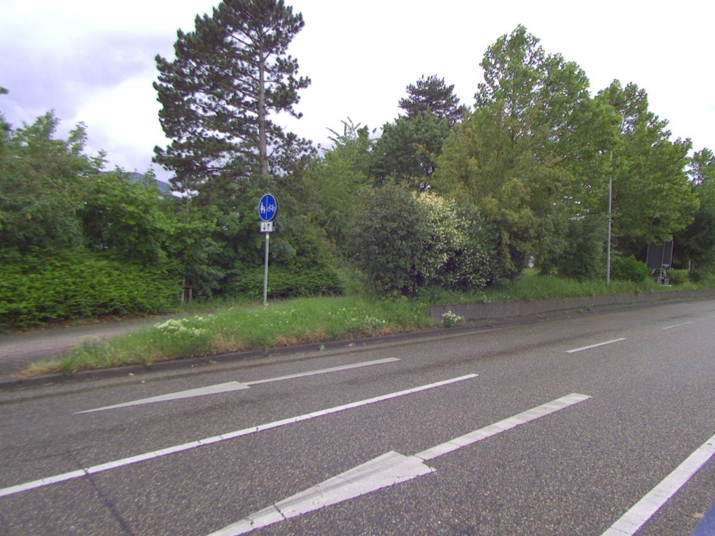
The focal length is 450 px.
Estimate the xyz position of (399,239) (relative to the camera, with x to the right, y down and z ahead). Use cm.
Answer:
(119, -76, 1265)

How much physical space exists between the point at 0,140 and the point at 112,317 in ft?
20.9

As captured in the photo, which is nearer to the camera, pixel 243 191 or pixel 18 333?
pixel 18 333

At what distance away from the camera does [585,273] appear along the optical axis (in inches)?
775

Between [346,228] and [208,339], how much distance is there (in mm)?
5418

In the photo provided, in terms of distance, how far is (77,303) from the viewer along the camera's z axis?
12.0 metres

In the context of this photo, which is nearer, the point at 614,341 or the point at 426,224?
the point at 614,341

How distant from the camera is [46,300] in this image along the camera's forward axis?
1109 cm

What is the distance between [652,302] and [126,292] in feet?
74.6

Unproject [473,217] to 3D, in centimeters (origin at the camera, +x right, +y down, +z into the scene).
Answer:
(363, -152, 1404)

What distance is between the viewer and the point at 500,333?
36.5ft

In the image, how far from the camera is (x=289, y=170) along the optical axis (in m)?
24.7

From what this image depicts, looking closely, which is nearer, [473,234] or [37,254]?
[37,254]

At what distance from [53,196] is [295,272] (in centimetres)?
1007

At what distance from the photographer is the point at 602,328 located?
12.1 meters

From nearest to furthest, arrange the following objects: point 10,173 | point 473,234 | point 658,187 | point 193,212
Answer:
1. point 10,173
2. point 473,234
3. point 193,212
4. point 658,187

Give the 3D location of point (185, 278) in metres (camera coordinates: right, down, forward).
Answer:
(-6.24, 0.35, 16.83)

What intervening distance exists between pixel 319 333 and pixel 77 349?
412cm

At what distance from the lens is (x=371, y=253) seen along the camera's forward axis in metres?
13.0

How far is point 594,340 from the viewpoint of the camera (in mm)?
9865

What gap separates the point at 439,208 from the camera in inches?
509

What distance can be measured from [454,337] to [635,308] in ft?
39.7

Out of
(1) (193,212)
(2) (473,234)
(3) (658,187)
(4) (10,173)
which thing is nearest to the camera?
(4) (10,173)
